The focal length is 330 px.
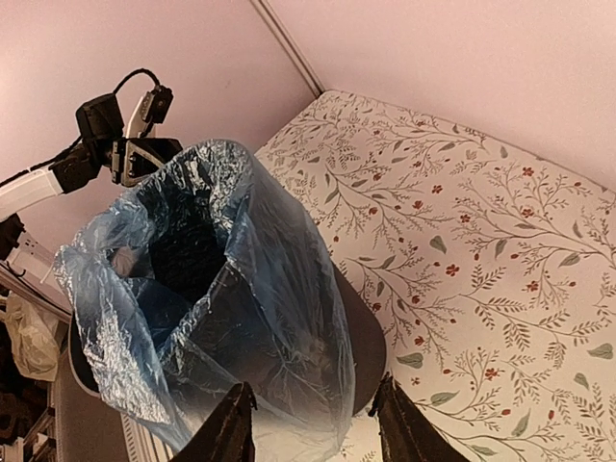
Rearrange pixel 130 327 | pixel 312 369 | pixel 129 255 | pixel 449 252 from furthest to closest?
pixel 449 252 > pixel 129 255 > pixel 312 369 > pixel 130 327

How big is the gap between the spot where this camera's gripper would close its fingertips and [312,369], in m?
0.089

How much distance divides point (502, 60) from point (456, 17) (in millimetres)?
83

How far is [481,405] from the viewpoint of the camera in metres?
0.281

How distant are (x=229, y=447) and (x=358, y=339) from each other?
0.271 m

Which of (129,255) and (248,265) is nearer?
(248,265)

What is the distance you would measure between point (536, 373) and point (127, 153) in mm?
556

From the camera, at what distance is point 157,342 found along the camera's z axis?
14.7cm

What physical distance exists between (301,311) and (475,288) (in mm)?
274

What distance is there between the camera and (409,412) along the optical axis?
7.1 cm

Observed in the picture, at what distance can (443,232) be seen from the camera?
1.409 ft

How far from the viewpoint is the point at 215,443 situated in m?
0.061

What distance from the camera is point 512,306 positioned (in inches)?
12.73

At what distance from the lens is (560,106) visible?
1.017ft

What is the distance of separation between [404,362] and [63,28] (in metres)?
0.918

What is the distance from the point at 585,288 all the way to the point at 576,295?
16mm

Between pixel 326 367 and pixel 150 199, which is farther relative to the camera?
pixel 150 199

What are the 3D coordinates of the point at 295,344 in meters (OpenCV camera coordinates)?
(-0.008, 0.063, 0.173)

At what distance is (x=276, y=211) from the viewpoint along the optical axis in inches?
7.75

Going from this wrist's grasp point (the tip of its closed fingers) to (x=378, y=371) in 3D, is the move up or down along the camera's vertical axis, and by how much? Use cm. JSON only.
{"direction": "down", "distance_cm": 11.2}

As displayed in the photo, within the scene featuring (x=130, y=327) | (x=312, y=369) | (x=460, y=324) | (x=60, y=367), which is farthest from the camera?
(x=60, y=367)

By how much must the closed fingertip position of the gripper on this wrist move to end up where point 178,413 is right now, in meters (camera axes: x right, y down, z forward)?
(-0.060, 0.031, 0.031)

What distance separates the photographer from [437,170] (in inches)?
19.54

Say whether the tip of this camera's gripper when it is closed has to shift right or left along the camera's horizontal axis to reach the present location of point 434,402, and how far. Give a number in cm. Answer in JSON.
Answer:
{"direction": "right", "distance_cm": 13.6}

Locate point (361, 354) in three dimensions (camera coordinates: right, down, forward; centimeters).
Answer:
(5.4, 13.1, 32.5)

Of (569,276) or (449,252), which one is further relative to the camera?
(449,252)

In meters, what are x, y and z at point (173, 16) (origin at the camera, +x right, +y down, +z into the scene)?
(-0.322, -0.503, 0.621)
